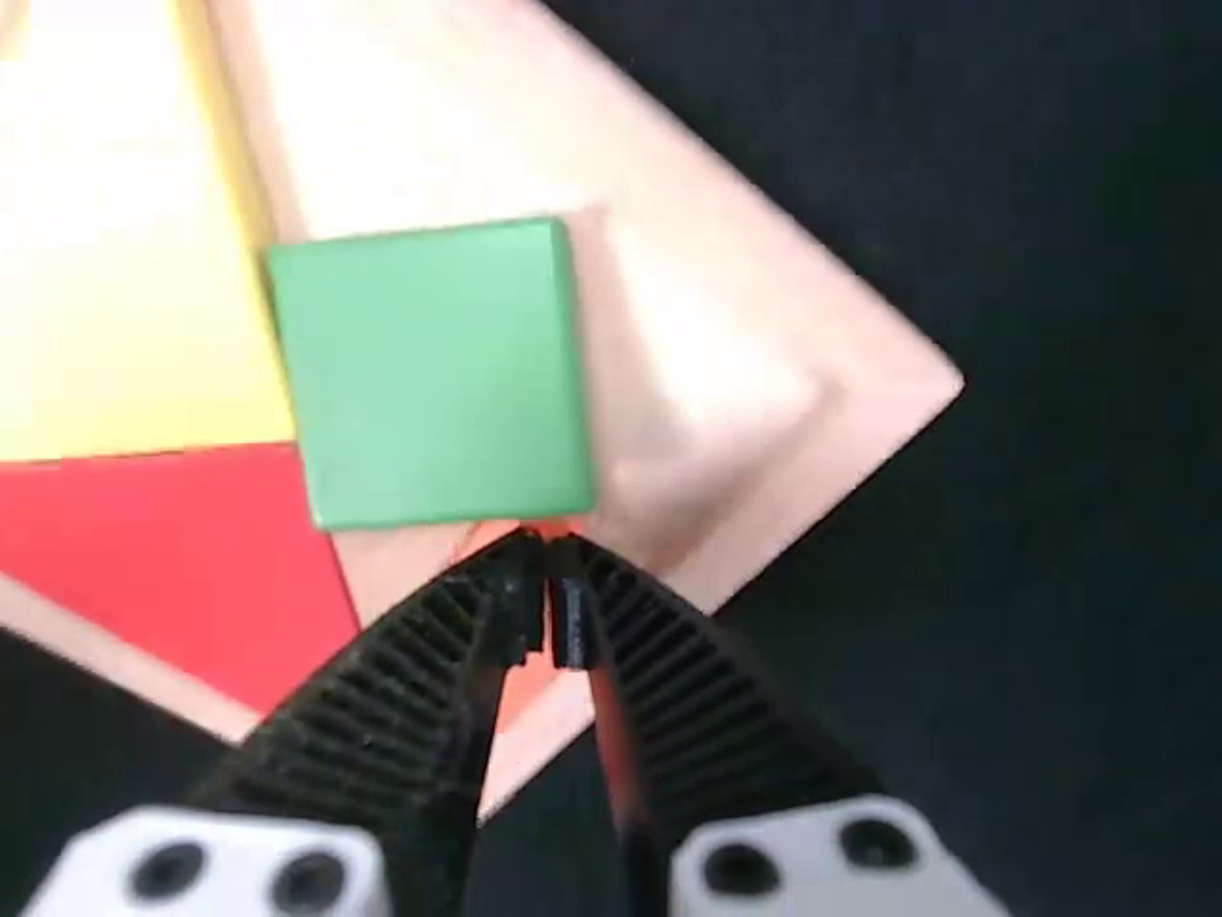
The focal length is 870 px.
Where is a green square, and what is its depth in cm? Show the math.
Pixel: (430, 373)
Opposite edges: (416, 229), (448, 522)
Size in the image = √((448 − 416)² + (522 − 229)²) = 295 px
Physical size ≈ 4.1 cm
Distance from the camera = focal length × physical size ÷ size in the image = 870 × 4.1 ÷ 295 = 12.1 cm
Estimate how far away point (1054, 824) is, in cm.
16.3
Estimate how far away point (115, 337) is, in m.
0.119
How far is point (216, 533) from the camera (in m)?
0.134
